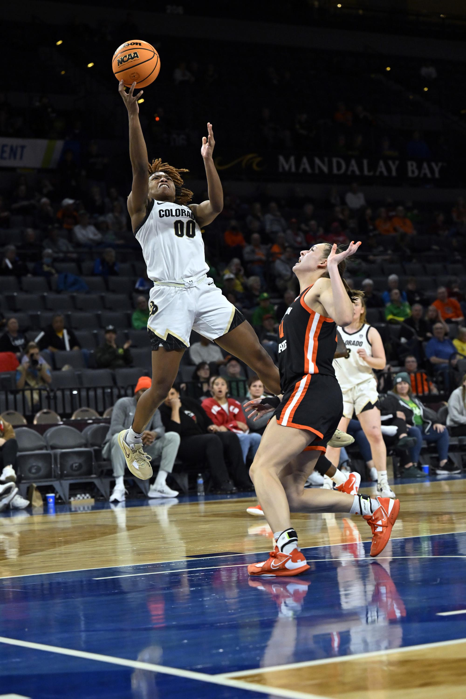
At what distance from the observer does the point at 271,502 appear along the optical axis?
14.8 ft

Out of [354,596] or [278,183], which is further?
[278,183]

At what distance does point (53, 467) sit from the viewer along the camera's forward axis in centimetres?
1055

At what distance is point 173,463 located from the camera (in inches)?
423

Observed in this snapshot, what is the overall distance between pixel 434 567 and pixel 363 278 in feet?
44.1

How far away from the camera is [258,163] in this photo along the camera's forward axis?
68.1 ft

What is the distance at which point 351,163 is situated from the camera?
2178cm

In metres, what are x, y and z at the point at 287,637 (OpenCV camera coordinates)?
(0.19, 1.00, 3.08)

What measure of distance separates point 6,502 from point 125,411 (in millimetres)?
1729

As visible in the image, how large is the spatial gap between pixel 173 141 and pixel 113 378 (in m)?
8.27

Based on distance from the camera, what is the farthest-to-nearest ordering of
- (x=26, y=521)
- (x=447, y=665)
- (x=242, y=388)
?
(x=242, y=388), (x=26, y=521), (x=447, y=665)

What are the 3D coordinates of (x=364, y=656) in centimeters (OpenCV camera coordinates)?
(41, 96, 276)

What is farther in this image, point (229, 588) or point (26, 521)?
point (26, 521)

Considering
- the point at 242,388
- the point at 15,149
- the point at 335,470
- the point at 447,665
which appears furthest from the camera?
the point at 15,149

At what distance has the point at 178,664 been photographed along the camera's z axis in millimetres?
2803

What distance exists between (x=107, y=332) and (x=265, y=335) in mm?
2475

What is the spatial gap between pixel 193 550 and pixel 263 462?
1354 mm

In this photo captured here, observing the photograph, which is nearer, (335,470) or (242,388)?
(335,470)

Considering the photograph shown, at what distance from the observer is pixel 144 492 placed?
35.6 ft

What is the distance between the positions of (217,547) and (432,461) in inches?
298

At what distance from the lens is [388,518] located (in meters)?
4.90

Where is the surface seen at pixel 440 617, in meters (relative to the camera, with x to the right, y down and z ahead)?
(0.76, 0.99, 3.26)

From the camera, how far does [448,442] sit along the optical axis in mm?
12406
